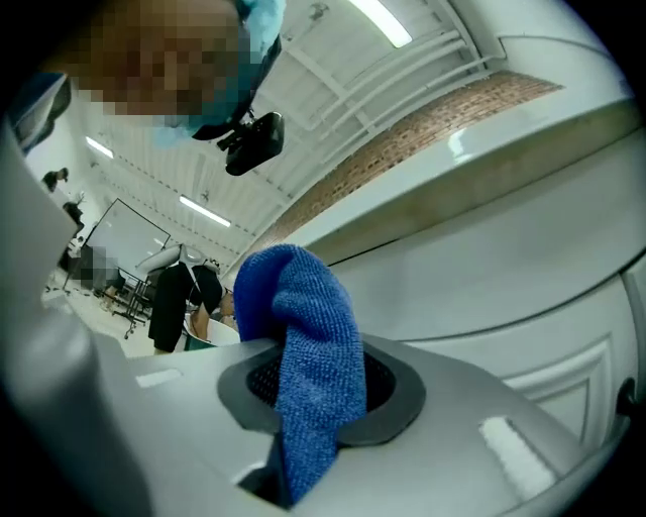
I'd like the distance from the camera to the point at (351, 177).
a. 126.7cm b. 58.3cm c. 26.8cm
a. 126.7cm
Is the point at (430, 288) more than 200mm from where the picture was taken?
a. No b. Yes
a. No
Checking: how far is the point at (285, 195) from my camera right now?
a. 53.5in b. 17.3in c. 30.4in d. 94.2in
d. 94.2in
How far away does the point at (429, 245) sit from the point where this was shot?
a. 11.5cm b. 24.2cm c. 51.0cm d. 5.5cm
a. 11.5cm
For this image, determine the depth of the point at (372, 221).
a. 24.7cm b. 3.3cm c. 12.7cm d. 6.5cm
c. 12.7cm
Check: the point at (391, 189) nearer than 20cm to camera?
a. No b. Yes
b. Yes
